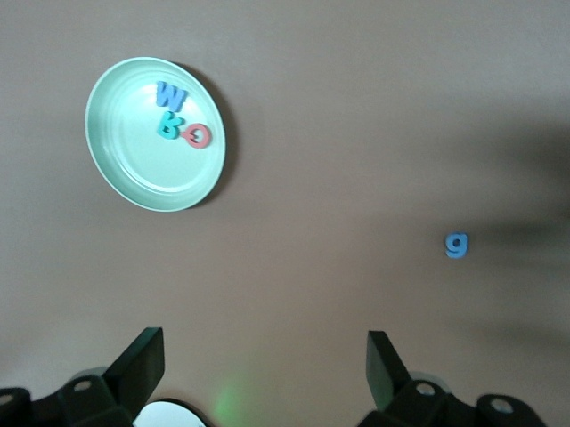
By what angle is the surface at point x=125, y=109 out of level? 5°
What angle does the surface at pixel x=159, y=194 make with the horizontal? 29°
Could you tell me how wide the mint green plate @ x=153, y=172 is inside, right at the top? 7.4 in
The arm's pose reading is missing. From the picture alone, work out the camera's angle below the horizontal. 68°
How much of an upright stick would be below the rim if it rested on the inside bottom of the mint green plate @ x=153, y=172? 0.9 in
